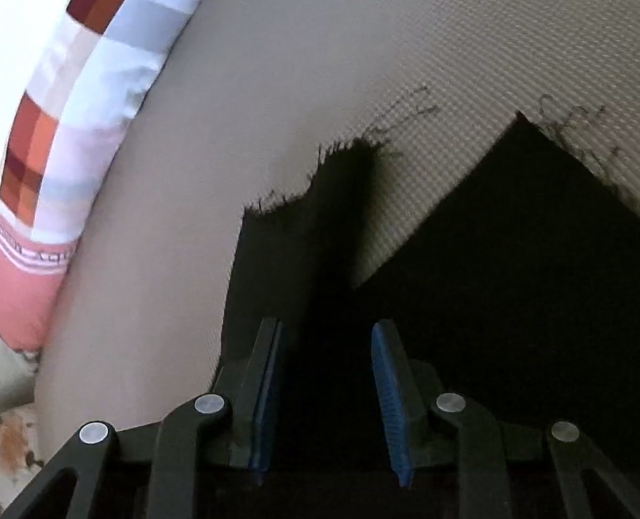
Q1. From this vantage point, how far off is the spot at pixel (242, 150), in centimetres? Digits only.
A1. 23.5

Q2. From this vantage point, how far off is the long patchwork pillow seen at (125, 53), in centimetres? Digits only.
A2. 33.3

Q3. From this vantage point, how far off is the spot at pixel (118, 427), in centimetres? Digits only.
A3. 32.3

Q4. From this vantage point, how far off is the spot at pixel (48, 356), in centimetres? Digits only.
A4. 61.4

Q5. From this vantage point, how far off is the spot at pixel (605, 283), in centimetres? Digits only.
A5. 9.2

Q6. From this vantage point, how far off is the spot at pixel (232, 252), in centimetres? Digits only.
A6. 22.4

